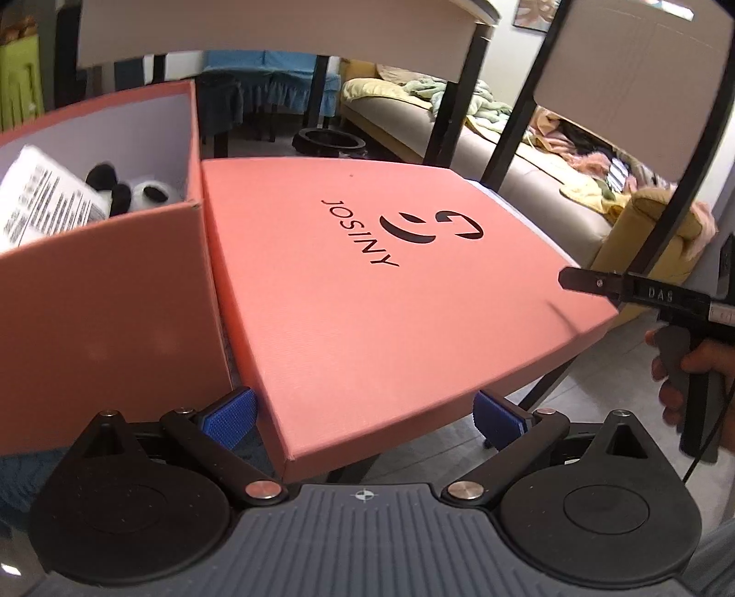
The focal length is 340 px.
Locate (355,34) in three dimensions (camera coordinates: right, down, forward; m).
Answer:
(-0.014, -0.436, 0.419)

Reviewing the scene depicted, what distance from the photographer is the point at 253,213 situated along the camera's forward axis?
0.242 m

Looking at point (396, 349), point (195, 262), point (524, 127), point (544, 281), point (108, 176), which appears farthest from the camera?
point (524, 127)

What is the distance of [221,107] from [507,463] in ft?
3.774

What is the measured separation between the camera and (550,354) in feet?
0.679

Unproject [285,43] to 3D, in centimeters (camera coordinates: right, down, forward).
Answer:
(-12.1, -40.6, 40.2)

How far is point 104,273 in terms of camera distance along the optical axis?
83mm

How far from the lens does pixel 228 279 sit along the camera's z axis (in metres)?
0.185

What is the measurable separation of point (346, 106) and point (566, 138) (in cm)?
134.9

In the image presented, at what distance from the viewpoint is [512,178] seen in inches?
36.00

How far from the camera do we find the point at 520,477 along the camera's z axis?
0.067 meters

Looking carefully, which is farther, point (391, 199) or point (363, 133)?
point (363, 133)

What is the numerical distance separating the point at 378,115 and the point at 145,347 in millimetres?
1730

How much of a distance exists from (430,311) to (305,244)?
9.3 centimetres

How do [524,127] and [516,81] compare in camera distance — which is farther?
[516,81]

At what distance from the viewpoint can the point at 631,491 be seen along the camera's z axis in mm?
48

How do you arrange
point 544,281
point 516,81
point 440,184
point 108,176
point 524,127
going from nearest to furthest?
point 108,176 → point 544,281 → point 440,184 → point 524,127 → point 516,81

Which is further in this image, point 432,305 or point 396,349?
point 432,305

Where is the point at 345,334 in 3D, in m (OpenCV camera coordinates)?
(-0.010, 0.013, 0.175)

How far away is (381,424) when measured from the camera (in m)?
0.142

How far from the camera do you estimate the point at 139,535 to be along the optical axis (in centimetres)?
4.0

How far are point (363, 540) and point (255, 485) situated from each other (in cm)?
2.6

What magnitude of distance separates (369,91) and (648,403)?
6.198ft
